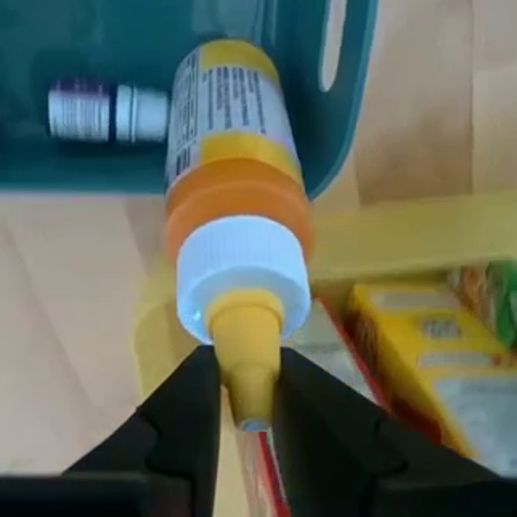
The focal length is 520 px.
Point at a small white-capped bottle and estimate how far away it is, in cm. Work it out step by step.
Position in the image: (100, 113)
Edges: (104, 142), (110, 85)
Size in the image = √((110 - 104)² + (142 - 85)²) = 57 px
Real size ≈ 1.9 cm
Depth = focal length · real size / size in the image = 520 · 1.9 / 57 = 17.3 cm
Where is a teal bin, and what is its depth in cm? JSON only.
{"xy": [118, 37], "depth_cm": 17.7}
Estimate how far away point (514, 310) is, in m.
0.18
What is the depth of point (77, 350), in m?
0.24
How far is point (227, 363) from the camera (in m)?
0.10
